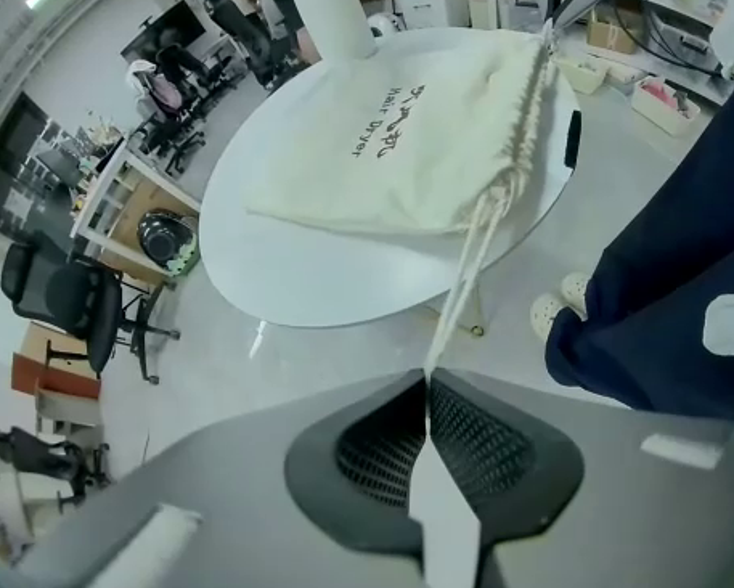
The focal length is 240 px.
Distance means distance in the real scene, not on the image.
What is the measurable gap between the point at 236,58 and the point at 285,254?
4.821 meters

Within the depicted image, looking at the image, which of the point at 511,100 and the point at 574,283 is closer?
the point at 511,100

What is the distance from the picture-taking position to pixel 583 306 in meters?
0.563

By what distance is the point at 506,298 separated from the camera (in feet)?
2.312

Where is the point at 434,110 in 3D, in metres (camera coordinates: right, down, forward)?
(0.050, -0.152, 0.160)

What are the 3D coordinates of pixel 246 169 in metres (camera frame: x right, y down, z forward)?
(-0.161, -0.151, 0.282)

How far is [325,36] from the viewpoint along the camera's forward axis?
0.794ft

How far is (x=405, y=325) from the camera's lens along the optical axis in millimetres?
802

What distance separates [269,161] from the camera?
260 mm

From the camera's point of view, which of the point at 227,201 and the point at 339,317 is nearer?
the point at 339,317

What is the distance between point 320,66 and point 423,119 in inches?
12.52

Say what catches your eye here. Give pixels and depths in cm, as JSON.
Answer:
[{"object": "bag", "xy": [405, 156], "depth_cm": 15.8}]

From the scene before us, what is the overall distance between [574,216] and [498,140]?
0.852 meters

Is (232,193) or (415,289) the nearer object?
(415,289)

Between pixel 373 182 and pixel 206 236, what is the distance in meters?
0.222

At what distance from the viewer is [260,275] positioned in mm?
199

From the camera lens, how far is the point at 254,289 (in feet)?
0.646

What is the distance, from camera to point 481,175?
117 mm
